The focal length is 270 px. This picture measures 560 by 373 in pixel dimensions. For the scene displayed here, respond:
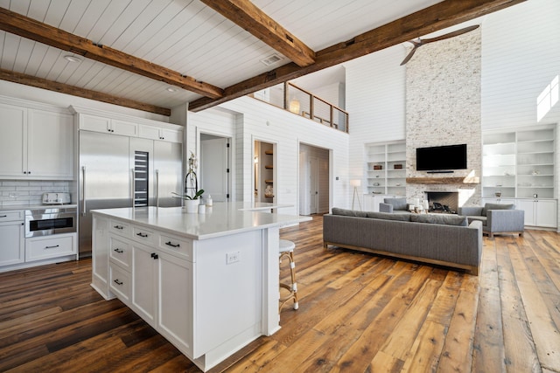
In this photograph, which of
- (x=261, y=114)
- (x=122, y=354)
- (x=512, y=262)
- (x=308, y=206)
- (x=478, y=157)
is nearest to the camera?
(x=122, y=354)

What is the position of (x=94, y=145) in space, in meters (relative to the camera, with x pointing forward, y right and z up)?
(4.25, -2.94, 0.65)

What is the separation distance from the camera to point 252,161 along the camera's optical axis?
20.4ft

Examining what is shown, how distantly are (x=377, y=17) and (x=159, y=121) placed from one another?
4.19 m

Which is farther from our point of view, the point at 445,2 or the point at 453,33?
the point at 453,33

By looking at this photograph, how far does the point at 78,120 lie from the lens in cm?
408

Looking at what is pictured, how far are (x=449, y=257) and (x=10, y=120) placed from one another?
6346 mm

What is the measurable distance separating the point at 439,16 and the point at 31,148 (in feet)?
17.5

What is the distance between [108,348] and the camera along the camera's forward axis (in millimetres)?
1936

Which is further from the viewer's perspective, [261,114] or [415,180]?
[415,180]

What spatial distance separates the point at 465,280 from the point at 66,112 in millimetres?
6192

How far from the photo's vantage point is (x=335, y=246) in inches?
200

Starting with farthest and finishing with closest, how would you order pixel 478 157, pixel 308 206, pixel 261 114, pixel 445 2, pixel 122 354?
pixel 308 206
pixel 478 157
pixel 261 114
pixel 445 2
pixel 122 354

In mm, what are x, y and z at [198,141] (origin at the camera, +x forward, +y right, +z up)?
(5508, -1680, 917)

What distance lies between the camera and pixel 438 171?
8328mm

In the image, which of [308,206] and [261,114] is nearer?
[261,114]

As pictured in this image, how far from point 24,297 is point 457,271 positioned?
17.2 feet

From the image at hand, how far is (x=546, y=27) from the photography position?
22.4ft

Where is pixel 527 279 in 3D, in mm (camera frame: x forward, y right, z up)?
(3369, 3106, -1165)

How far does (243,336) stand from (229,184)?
173 inches

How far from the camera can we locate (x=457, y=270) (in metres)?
3.79

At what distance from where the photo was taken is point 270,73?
12.6 ft

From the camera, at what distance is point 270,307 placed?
2.12 m
